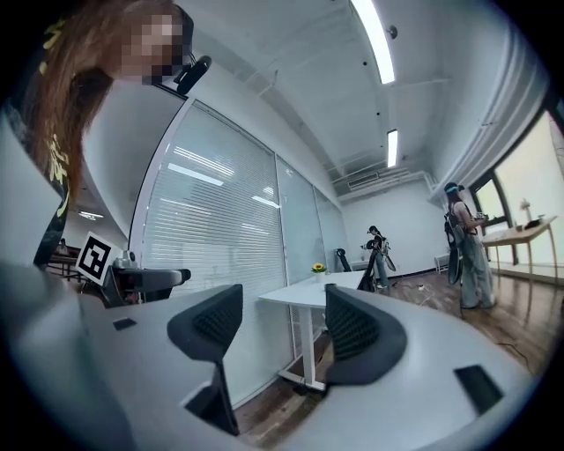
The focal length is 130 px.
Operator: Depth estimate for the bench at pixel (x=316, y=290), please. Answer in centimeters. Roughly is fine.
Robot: 93 cm
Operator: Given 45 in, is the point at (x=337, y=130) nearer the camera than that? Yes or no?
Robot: no
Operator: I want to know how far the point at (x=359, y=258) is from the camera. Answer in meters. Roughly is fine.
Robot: 3.69 m
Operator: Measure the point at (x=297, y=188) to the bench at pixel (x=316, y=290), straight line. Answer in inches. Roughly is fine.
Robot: 55 in
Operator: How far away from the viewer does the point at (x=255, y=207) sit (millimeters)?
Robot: 1146 mm
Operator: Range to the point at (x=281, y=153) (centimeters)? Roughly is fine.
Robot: 177 cm
